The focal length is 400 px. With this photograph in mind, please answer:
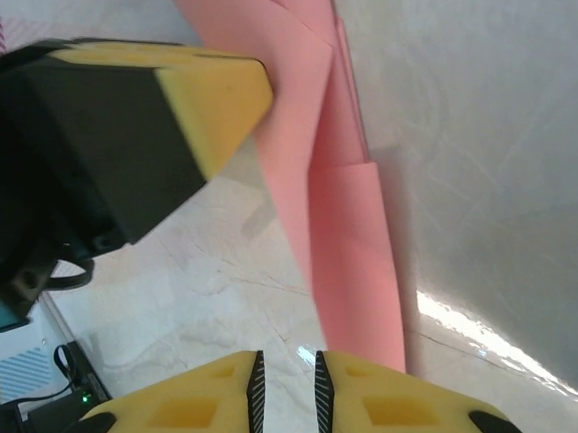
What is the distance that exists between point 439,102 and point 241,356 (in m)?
0.076

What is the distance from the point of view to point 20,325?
0.369 ft

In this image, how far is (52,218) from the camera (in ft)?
0.414

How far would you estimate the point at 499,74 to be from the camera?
3.42 inches

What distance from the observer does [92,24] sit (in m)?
0.251

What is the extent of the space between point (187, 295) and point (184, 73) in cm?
14.4

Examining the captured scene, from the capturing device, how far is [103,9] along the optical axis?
235mm

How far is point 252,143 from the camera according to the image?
0.507 feet

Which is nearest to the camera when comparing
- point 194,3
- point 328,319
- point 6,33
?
point 328,319

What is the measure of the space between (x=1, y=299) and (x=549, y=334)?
0.140 metres

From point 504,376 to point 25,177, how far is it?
5.68 inches

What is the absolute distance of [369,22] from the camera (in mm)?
108

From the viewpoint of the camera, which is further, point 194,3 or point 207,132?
point 194,3

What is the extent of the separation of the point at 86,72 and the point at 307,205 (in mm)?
77

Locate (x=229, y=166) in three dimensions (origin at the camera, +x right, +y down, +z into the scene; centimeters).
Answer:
(-2.6, -2.1, 16.9)

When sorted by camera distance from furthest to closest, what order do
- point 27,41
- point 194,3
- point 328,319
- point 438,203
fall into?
point 27,41 > point 194,3 > point 328,319 > point 438,203

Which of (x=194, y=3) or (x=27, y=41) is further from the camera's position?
(x=27, y=41)

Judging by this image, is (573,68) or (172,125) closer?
(573,68)

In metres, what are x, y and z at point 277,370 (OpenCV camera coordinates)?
(-0.005, 0.067, 0.171)

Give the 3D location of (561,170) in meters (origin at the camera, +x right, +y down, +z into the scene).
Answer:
(0.056, -0.009, 0.082)

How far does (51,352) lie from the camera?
2.063 feet

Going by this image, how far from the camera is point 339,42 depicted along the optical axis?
115 millimetres
